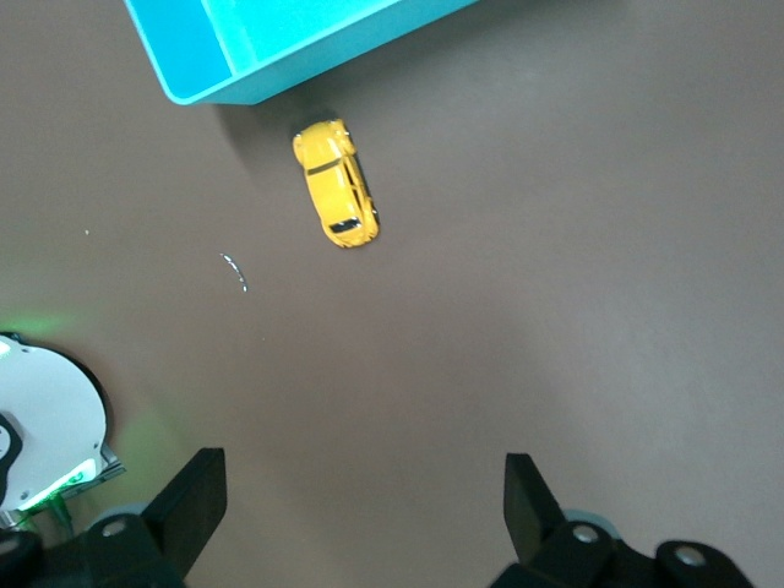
[request] How much left-right adjustment before the fingers are lined up with the turquoise bin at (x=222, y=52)? Reply in plain English.
[reply] About 13.6 cm left.
[request] In the left-right direction, how far is the yellow beetle car from the fingers? Reply in plain English.
[reply] For the yellow beetle car: 4.7 cm left.
[request] Measured only along the gripper's pointing direction, how far away from the fingertips is the yellow beetle car? Reply in plain English.
[reply] 23.4 cm forward.
[request] Depth estimate for the turquoise bin, please. Reply in plain English.
[reply] 39.4 cm, roughly.
